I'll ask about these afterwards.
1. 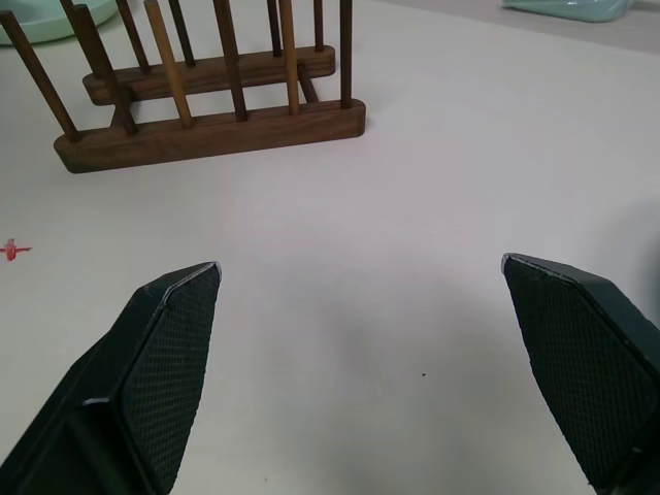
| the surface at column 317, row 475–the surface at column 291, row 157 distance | 0.202 metres. |
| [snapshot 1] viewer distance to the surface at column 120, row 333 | 0.064 metres. |
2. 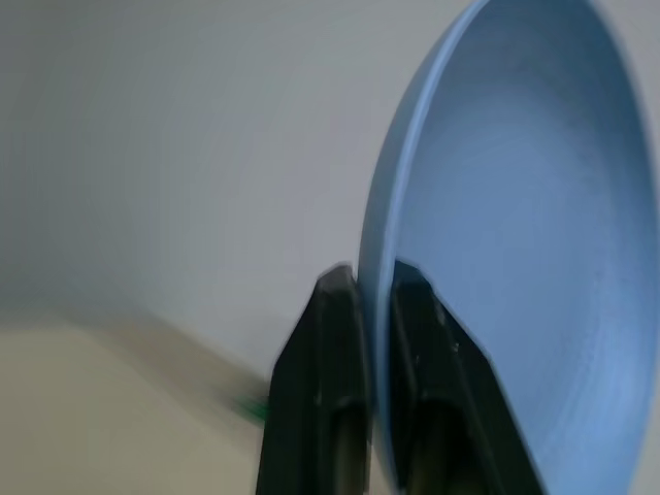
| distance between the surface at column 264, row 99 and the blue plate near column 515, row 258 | 0.750 metres. |
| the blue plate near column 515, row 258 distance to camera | 0.146 metres. |
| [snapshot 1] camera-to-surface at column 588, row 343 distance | 0.070 metres. |
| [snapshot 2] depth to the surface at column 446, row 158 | 0.120 metres. |
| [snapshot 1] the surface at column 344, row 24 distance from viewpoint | 0.248 metres. |
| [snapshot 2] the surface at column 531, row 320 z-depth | 0.155 metres. |
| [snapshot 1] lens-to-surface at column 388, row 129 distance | 0.299 metres. |
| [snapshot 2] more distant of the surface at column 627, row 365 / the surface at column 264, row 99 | The surface at column 264, row 99. |
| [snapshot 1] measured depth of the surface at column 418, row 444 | 0.139 metres. |
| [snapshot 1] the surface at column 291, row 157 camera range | 0.282 metres. |
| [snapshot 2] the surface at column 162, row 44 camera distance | 0.814 metres. |
